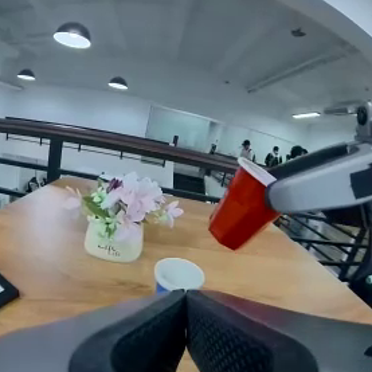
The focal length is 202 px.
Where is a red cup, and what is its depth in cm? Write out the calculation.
Pixel: (242, 206)
Endpoints: (223, 197), (273, 220)
Apparent size = √((273 - 223)² + (220 - 197)²) = 55 px
Physical size ≈ 5.0 cm
Depth = focal length × physical size / apparent size = 202 × 5.0 / 55 = 18.4 cm
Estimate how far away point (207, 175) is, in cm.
640.4
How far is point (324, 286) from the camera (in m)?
0.462
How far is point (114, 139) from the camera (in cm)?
99.6
